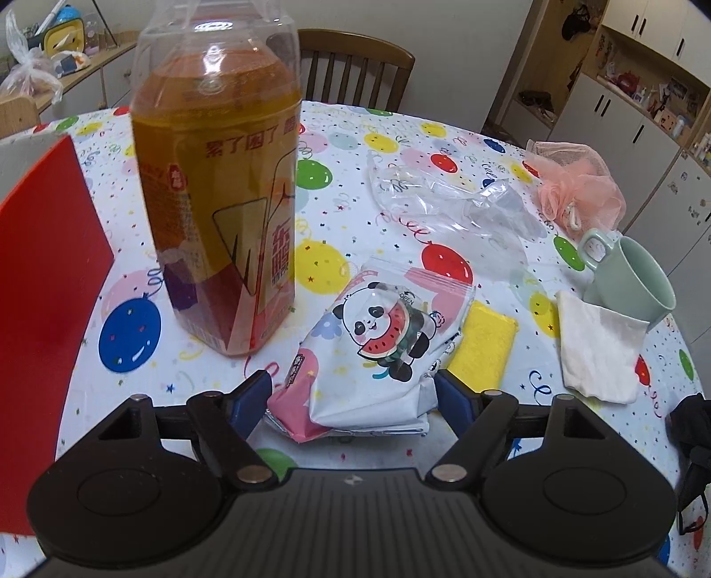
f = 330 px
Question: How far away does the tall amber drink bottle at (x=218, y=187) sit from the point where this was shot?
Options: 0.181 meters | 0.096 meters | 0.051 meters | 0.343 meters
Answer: 0.096 meters

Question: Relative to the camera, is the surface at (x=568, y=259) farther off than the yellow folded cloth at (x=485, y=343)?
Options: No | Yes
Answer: Yes

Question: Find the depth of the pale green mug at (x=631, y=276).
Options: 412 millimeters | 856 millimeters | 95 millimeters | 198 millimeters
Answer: 198 millimeters

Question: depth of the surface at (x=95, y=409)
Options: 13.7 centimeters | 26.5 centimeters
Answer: 13.7 centimeters

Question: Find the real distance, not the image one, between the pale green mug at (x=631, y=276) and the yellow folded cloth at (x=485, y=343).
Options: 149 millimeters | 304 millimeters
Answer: 149 millimeters

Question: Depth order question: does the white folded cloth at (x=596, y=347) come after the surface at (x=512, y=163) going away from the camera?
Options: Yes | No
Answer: No

